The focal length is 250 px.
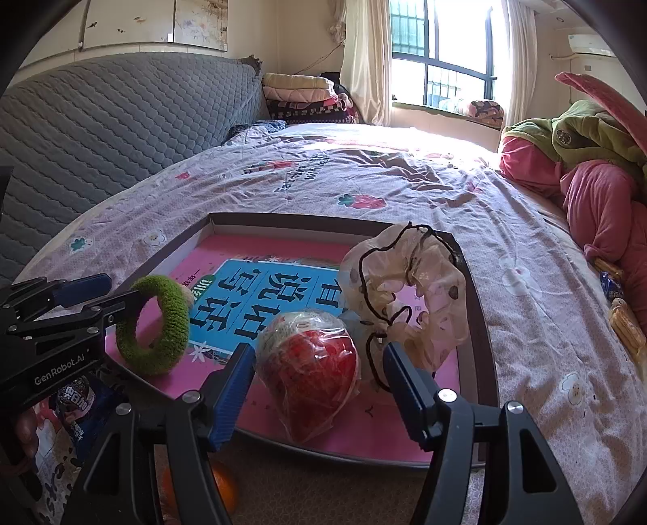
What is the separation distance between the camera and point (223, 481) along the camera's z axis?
0.082 metres

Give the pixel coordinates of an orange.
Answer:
(225, 489)

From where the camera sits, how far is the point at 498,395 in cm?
9.5

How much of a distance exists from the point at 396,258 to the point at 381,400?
8.7 centimetres

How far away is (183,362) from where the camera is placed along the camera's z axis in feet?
0.512

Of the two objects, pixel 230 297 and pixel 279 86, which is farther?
pixel 279 86

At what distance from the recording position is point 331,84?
1412 mm

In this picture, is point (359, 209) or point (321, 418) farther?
point (359, 209)

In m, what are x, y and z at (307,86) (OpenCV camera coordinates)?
(-0.096, -1.399, 1.361)

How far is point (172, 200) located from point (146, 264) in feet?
0.843

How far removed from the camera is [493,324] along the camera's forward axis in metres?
0.176

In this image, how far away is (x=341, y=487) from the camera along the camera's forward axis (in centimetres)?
9.6

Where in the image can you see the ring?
(169,306)

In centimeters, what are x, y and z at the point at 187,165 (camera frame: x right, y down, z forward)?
(-39.2, -34.6, 59.6)

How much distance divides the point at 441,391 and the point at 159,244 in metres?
0.354

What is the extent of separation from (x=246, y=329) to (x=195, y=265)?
12.6 cm

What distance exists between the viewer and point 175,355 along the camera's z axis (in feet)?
0.450

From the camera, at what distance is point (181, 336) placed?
0.141 m

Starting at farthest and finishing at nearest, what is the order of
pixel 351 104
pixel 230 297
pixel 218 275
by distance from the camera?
pixel 351 104
pixel 218 275
pixel 230 297

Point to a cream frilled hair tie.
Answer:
(404, 282)
